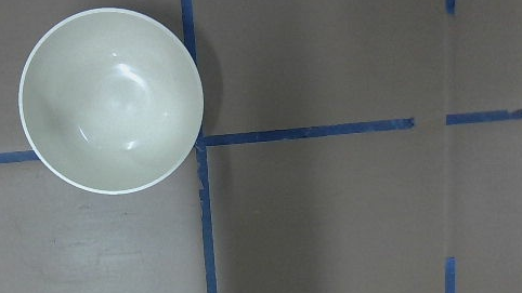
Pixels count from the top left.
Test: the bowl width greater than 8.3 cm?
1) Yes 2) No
1
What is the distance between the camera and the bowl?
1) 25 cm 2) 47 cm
2
